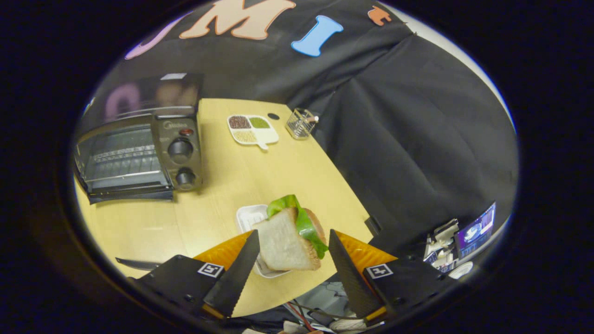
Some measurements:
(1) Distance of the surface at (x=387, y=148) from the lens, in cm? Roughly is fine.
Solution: Depth: 72 cm.
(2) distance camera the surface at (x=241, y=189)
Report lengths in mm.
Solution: Roughly 324 mm.
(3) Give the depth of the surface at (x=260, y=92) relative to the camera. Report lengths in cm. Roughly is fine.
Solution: Depth: 60 cm.
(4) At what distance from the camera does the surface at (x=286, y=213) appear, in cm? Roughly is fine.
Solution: 20 cm from the camera.
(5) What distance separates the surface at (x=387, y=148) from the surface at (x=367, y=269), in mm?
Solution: Somewhere around 819 mm.
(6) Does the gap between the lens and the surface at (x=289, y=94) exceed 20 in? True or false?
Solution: true
